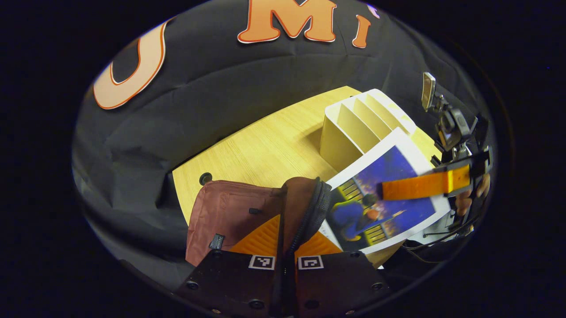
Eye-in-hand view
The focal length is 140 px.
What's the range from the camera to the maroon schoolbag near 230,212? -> About 29.9 cm
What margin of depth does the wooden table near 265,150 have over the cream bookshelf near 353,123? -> About 12.7 cm
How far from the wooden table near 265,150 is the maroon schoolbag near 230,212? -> About 27.1 cm
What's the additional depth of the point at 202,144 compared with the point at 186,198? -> About 6.6 cm
